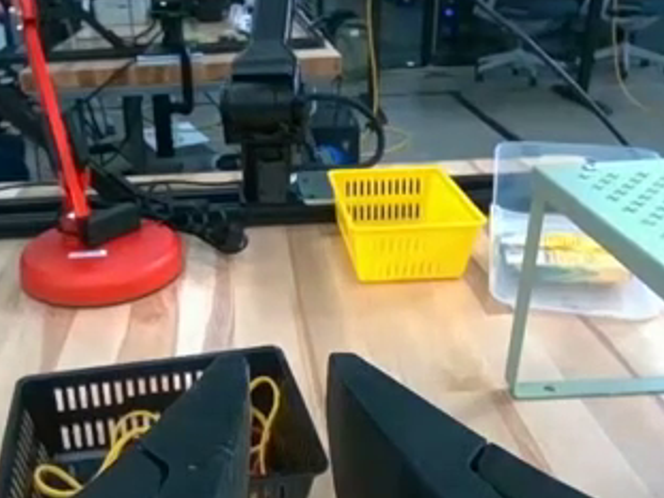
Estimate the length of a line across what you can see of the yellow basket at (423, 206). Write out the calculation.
Physical span ≈ 11.9 cm
Opposite edges: (340, 226), (485, 220)
Span in pixels = √((485 − 340)² + (226 − 220)²) = 145 px
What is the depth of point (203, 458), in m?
0.072
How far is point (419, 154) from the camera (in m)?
3.043
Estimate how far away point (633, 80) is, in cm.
399.2
